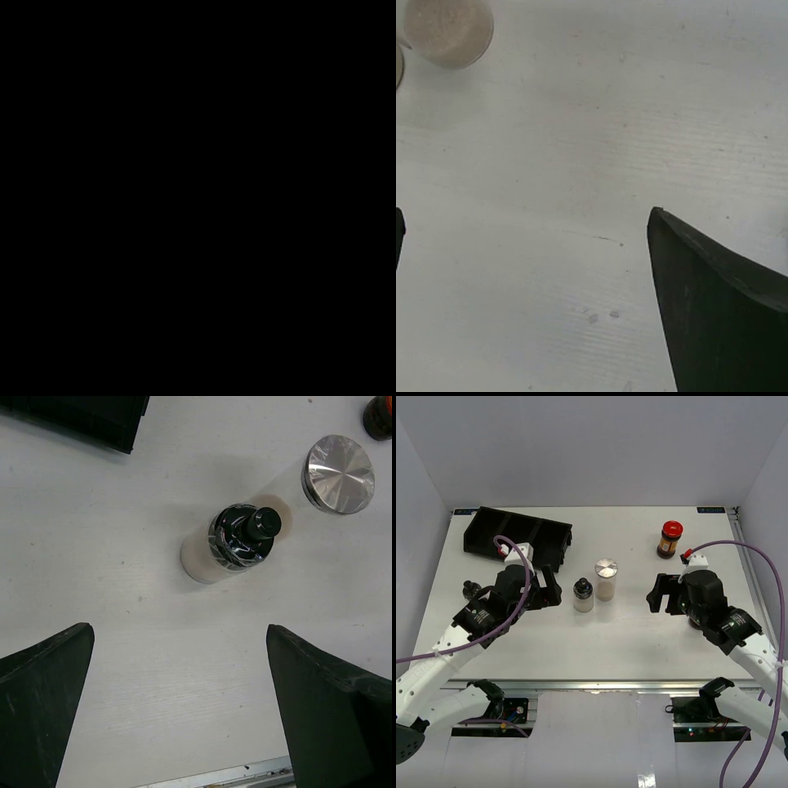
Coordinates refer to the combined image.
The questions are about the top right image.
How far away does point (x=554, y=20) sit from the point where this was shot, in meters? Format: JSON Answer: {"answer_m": 0.341}
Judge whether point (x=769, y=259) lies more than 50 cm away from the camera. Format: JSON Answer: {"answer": false}
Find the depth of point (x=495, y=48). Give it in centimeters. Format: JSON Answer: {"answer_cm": 34.7}
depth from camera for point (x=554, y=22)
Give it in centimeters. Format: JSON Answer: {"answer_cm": 34.1}
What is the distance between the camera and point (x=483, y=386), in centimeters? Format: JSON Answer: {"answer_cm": 33.9}
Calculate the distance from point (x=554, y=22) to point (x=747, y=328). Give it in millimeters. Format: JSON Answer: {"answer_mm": 303}
